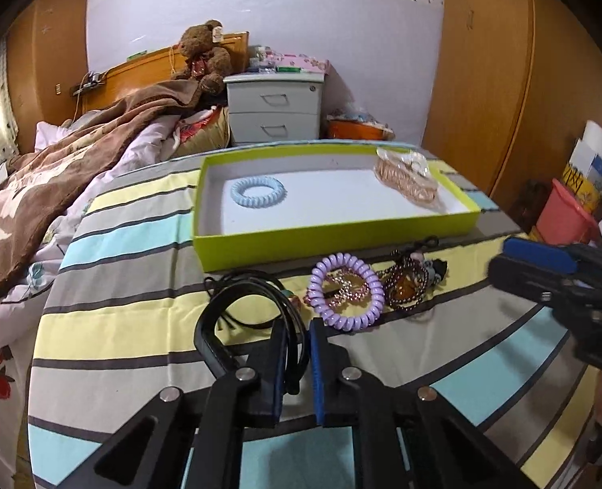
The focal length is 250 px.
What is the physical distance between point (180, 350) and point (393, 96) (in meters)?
1.515

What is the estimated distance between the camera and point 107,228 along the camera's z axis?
21.5cm

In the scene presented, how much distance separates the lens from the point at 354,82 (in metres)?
1.148

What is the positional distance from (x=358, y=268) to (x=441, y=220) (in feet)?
0.342

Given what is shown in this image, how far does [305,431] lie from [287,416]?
0.042 ft

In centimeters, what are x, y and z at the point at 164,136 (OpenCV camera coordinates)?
(-44.5, -36.4, 66.6)

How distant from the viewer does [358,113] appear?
3.946 feet

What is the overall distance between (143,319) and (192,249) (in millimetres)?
73

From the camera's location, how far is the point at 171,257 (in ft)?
0.609

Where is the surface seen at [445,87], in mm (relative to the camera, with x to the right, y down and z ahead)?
(724, -808, 901)

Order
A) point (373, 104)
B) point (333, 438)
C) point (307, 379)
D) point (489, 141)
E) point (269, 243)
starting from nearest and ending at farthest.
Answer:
point (333, 438) < point (307, 379) < point (269, 243) < point (489, 141) < point (373, 104)

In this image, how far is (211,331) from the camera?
119mm

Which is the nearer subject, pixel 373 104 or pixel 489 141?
pixel 489 141

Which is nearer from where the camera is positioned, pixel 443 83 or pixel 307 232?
pixel 307 232

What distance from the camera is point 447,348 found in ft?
0.452

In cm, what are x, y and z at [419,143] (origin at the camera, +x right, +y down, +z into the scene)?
(73.9, -64.1, 132.5)

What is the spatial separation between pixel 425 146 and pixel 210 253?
57.14 inches

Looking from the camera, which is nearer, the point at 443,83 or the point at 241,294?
the point at 241,294

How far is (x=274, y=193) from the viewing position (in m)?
0.239

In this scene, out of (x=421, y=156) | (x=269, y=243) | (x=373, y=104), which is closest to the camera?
(x=269, y=243)

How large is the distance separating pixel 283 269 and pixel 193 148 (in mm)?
796

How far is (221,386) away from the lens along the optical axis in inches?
2.63

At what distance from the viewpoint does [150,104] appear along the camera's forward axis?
0.723 m
